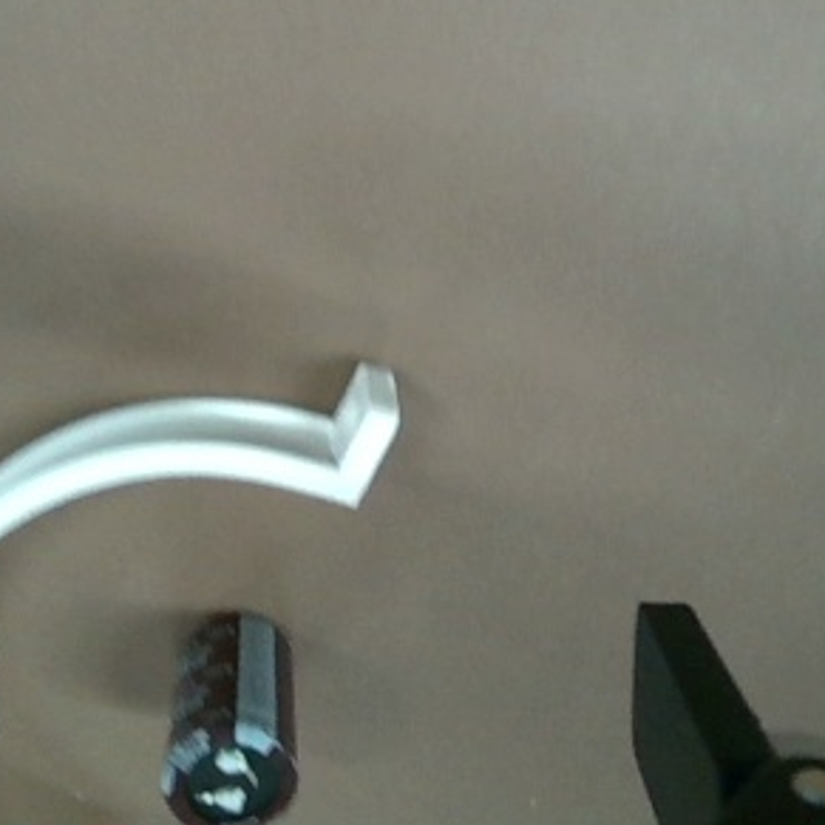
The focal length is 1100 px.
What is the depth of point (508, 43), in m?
0.25
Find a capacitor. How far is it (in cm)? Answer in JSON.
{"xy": [233, 721], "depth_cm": 23.7}
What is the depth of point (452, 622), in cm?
28.4
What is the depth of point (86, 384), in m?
0.26
